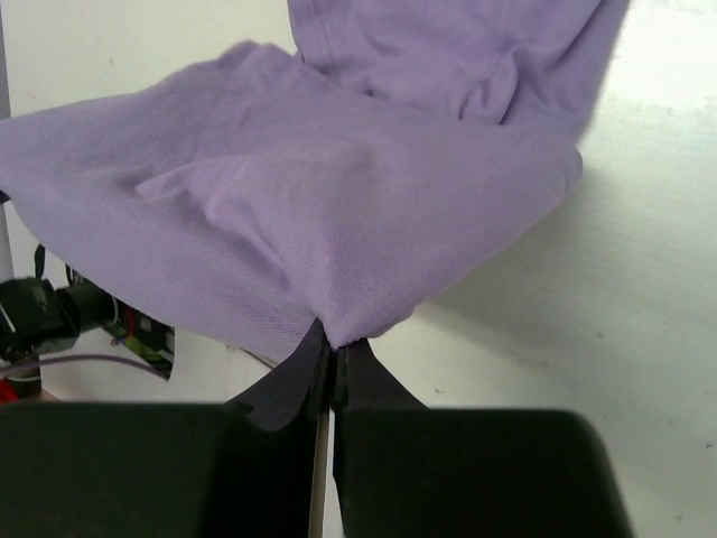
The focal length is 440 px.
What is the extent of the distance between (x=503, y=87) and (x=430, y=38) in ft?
0.22

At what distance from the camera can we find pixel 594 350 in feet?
0.93

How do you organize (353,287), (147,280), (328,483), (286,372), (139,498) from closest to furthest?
(139,498) < (328,483) < (286,372) < (353,287) < (147,280)

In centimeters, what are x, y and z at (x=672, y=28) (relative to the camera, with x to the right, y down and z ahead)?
(16.3, -12.8, 22.5)

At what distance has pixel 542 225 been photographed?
282 millimetres

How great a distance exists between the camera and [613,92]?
0.802 ft

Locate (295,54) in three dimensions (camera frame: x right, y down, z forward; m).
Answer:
(-0.050, -0.172, 0.340)

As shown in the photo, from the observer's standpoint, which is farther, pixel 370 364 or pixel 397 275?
pixel 397 275

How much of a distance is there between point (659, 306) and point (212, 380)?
444 mm

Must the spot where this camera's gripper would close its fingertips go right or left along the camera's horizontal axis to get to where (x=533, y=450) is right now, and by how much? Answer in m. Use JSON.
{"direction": "right", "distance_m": 0.019}

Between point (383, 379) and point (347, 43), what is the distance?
0.968ft

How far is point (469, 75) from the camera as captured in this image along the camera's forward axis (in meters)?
0.27

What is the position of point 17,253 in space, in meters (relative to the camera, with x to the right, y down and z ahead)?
(-0.563, -0.036, 0.715)

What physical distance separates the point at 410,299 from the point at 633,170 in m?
0.20

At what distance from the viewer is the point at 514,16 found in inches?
10.18

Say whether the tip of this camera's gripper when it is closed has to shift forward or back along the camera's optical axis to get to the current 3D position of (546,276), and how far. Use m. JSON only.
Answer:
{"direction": "forward", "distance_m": 0.139}

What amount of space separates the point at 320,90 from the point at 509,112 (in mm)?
126

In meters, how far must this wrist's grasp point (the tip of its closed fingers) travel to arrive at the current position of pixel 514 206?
0.10

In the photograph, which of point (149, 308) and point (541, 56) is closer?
point (149, 308)

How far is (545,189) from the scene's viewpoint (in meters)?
0.21

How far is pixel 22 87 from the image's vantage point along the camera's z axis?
23.40 inches

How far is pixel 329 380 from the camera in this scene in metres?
0.09

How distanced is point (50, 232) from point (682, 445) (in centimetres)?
36.4

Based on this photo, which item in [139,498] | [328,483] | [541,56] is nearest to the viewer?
[139,498]

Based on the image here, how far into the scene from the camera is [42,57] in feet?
1.81

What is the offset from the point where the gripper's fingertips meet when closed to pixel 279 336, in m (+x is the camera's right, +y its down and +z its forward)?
(-0.021, 0.005, 0.004)

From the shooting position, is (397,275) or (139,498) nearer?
(139,498)
